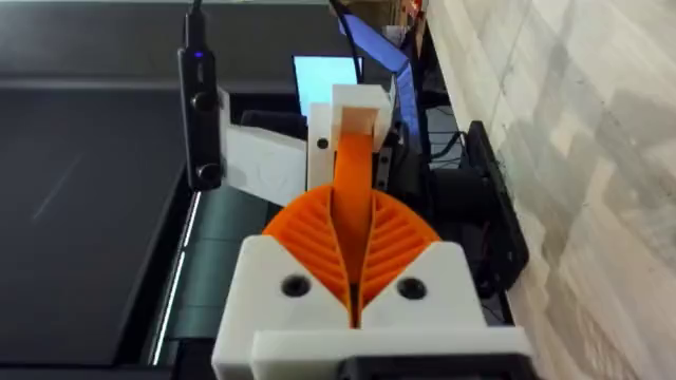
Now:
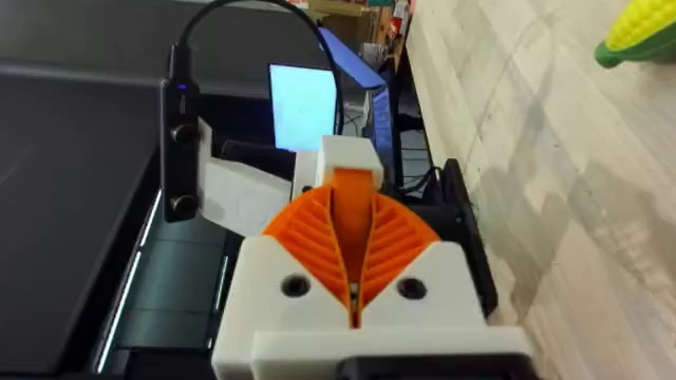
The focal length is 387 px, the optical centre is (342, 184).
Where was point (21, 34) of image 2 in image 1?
[63, 50]
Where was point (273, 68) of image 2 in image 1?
[296, 59]
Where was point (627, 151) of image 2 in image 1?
[656, 70]
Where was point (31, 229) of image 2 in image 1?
[83, 232]
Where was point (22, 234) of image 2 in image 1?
[76, 237]
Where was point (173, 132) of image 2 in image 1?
[193, 100]
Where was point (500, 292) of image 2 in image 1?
[530, 246]
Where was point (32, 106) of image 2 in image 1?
[76, 117]
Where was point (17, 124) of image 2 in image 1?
[64, 135]
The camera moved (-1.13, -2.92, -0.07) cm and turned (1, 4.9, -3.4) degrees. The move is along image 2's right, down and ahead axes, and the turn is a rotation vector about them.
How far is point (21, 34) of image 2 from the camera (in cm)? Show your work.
Same point in image 1: (63, 50)
Lens distortion: small
Without the rotation = (63, 50) rotated by (-1, -4.9, 3.4) degrees = (20, 30)
Disparity in y = 30 - 34 = -4 px, too small to triangulate
Estimated depth ≈ 297.0 cm
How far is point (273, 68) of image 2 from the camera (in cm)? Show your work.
Same point in image 1: (296, 59)
Lens distortion: small
Without the rotation = (296, 59) rotated by (-1, -4.9, 3.4) degrees = (270, 61)
Disparity in y = 61 - 68 = -7 px, too small to triangulate
Estimated depth ≈ 186.8 cm
